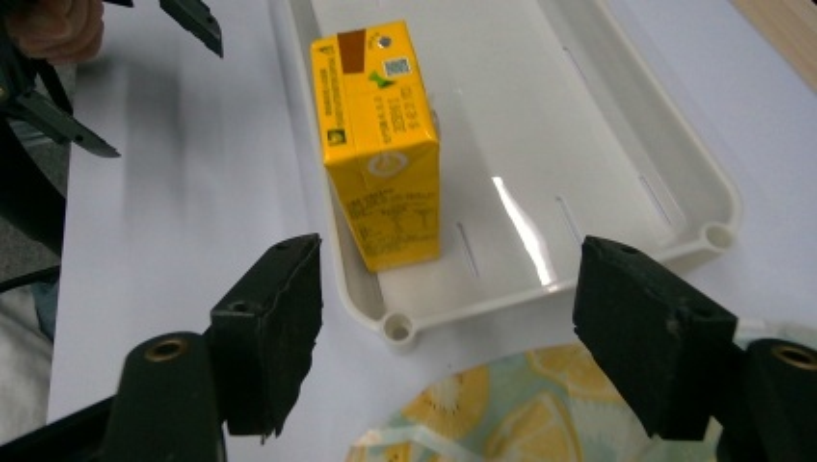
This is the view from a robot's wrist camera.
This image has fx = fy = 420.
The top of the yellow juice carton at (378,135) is 11.0 centimeters above the table.
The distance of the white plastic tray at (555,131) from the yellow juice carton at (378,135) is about 17.3 centimeters.
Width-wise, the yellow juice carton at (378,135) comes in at 3.9 centimeters.
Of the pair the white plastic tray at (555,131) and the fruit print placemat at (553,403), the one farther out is the white plastic tray.
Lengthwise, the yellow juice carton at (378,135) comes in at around 11.5 centimeters.
